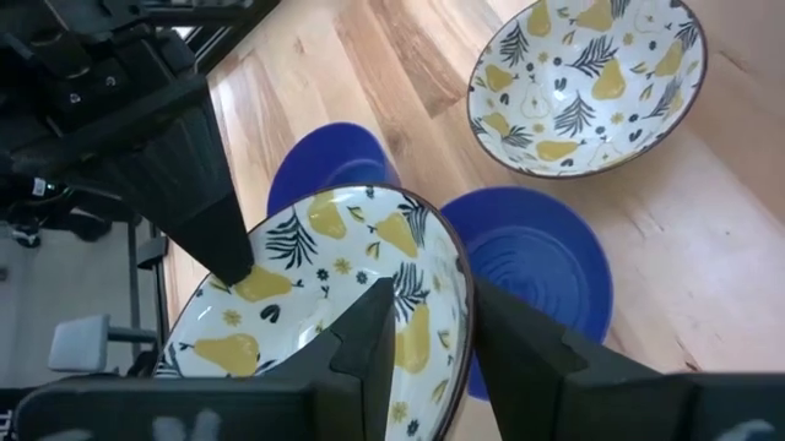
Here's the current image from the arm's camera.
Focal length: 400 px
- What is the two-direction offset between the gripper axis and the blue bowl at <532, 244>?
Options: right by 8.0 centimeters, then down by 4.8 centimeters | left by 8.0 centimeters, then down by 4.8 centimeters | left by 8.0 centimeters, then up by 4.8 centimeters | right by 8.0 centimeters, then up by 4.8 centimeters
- right by 8.0 centimeters, then down by 4.8 centimeters
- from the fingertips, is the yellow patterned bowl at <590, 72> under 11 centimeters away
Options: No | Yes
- No
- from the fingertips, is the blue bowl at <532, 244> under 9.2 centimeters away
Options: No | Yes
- No
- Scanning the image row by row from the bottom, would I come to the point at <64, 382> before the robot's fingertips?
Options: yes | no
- yes
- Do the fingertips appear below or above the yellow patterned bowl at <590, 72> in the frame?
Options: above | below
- below
